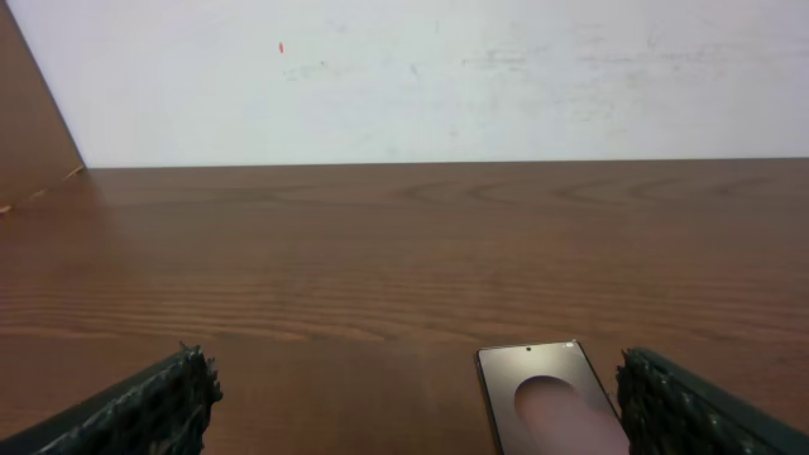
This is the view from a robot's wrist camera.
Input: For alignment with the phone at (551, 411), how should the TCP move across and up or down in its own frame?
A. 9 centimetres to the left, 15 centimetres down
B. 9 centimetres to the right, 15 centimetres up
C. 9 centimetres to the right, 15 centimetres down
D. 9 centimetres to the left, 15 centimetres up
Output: C
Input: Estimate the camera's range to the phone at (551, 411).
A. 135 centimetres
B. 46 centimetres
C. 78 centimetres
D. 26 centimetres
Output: D
